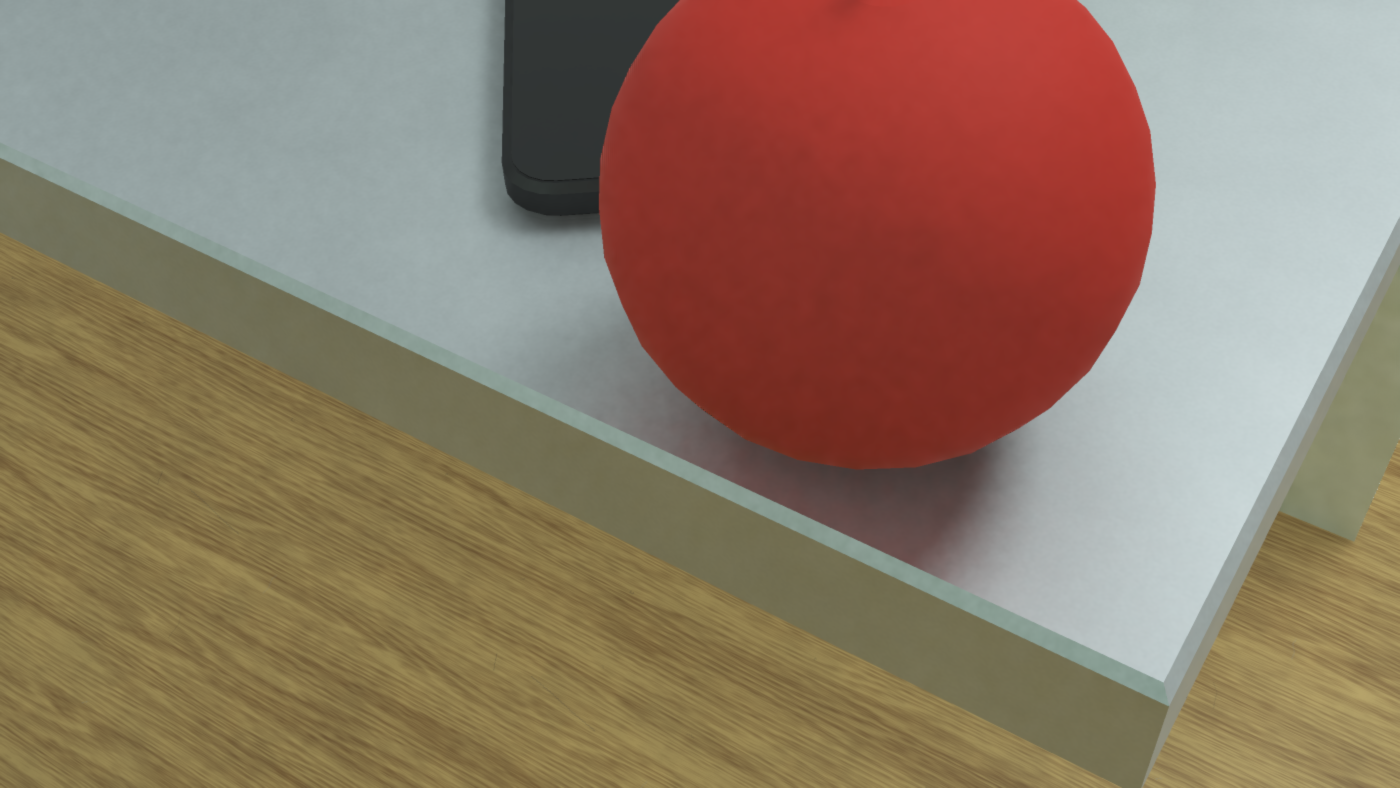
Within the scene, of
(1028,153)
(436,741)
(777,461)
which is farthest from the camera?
(436,741)

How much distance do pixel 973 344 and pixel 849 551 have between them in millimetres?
50

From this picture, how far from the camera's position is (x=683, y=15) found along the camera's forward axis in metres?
0.230

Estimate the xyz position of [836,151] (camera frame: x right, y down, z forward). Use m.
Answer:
(0.017, -0.031, 0.207)

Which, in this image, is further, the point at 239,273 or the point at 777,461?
the point at 239,273

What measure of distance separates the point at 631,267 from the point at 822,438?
1.43 inches

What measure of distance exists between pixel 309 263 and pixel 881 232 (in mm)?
131

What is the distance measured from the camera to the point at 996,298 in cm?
21.1

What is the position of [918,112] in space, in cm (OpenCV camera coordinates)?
(2.8, -3.6, 20.7)

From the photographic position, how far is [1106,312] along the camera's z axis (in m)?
0.226

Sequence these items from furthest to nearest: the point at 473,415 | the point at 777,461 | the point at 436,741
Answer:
the point at 436,741 > the point at 473,415 > the point at 777,461

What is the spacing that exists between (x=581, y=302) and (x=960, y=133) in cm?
9.9

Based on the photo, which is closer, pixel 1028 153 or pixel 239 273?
pixel 1028 153

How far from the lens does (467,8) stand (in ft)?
1.149

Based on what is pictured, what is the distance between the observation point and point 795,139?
0.208 meters

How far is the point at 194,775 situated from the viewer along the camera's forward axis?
1.273 m

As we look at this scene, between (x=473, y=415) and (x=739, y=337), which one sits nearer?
(x=739, y=337)

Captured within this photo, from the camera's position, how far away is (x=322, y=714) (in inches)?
51.45

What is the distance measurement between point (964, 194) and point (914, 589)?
0.069 meters

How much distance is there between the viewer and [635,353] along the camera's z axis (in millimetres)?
279

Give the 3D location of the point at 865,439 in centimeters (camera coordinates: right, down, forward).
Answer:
(2.3, 0.6, 22.7)

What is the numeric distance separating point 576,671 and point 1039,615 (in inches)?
43.87

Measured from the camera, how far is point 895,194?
8.10 inches
